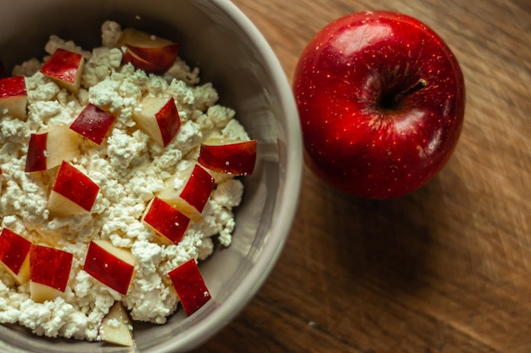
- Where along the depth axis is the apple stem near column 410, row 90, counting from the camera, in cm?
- 38 cm
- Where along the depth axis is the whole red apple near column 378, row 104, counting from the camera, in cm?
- 39 cm
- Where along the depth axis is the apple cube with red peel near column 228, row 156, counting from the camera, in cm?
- 38 cm
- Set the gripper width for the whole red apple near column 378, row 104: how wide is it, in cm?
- 7 cm
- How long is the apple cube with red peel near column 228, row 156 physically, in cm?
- 2 cm
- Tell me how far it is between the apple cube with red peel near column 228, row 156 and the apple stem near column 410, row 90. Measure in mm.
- 76 mm
